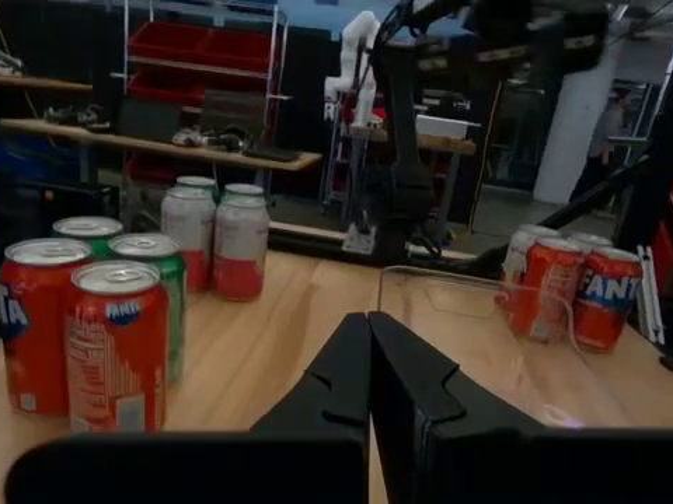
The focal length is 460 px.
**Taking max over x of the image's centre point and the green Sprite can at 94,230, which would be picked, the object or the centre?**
the centre

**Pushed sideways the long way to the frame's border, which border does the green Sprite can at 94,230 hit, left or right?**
right

